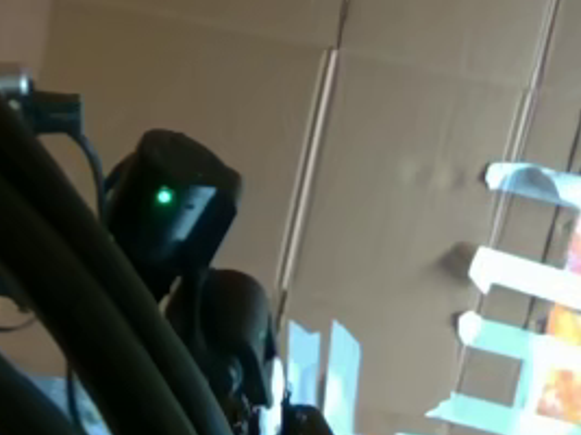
Query: I'd like to know the distance between the spot at [257, 185] and the spot at [479, 272]. Answer in inches.
Result: about 14.8 inches
Query: Estimate the distance between the camera and the spot at [479, 272]. Answer in inches.
Result: about 44.5 inches
Query: The spot at [451, 196] is how far from the camera? Answer in inches.
Result: about 43.4 inches
Query: Estimate how far the spot at [538, 283] lies from the spot at [451, 196] in the physical scene. Answer in inches.
Result: about 8.0 inches
Query: How much distance separates the camera from the spot at [288, 218]? Answer in inches.
Result: about 43.4 inches
Query: How far does the camera sit from the spot at [257, 185]? Answer in inches.
Result: about 42.9 inches
Query: What's the camera depth reading for the spot at [538, 283]? Answer in inches.
Result: about 44.7 inches
